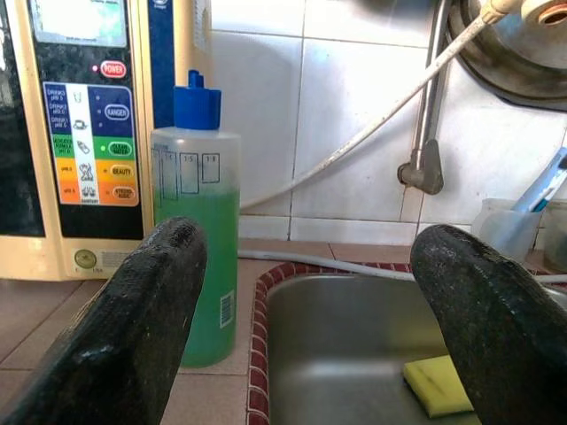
Camera distance of the surface at [159, 163]?
(A) 228 mm
(B) 376 mm
(A) 228 mm

Is the surface at [463, 18] nearer to the camera than the surface at [127, 185], or the other way round?
(A) the surface at [463, 18]
(B) the surface at [127, 185]
(B) the surface at [127, 185]

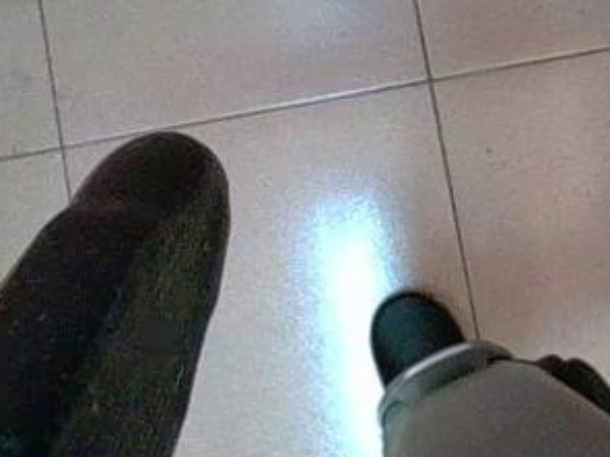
Camera distance of the surface at [27, 285]?
(A) 73 mm
(B) 35 mm
(A) 73 mm

Is the surface at [176, 118] nearer to the camera than the surface at [153, 235], or the other way round?
(A) the surface at [176, 118]
(B) the surface at [153, 235]
(B) the surface at [153, 235]

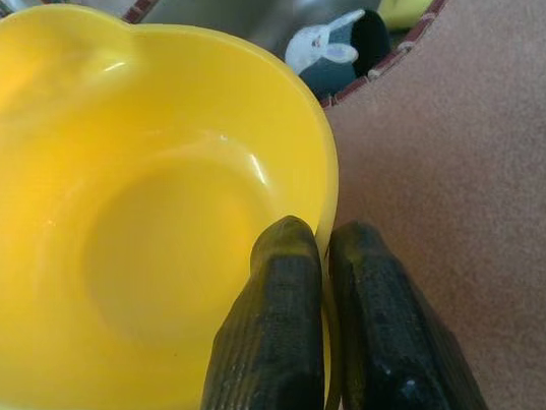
Camera distance of the surface at [61, 253]?
(A) 295 mm
(B) 553 mm
(C) 157 mm
(C) 157 mm

Is the surface at [449, 126] nearer to the camera than the surface at [485, 315], or the other way round?
(A) the surface at [449, 126]
(B) the surface at [485, 315]
(B) the surface at [485, 315]

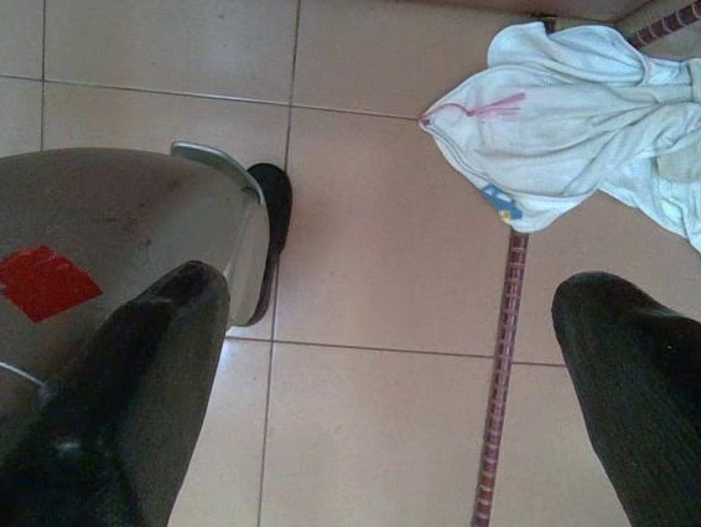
Camera distance of the surface at [278, 404]?
(A) 1731 mm
(B) 1083 mm
(C) 2766 mm
(D) 677 mm
(D) 677 mm

Is the surface at [629, 29] nearer to the camera than the surface at [410, 387], or the other way round?
(A) the surface at [629, 29]
(B) the surface at [410, 387]
(A) the surface at [629, 29]

